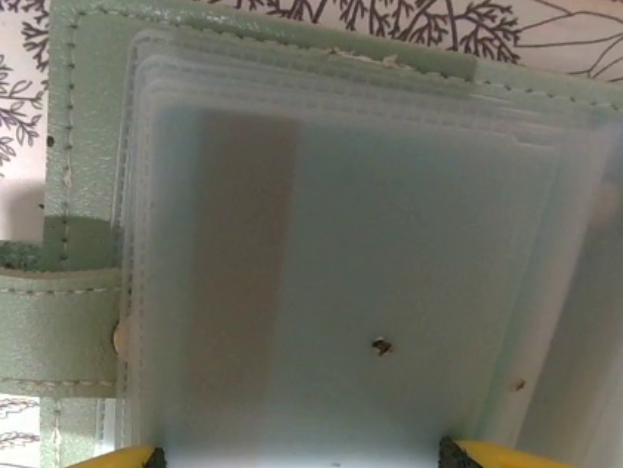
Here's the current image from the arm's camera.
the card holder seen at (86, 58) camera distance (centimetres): 8.1
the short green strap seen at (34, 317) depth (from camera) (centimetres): 8.6
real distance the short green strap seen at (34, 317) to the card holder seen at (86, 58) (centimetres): 3.9
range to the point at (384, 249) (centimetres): 8.1
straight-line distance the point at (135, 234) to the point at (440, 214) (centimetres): 4.3
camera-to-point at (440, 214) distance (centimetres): 8.0
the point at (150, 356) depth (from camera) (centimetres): 8.6
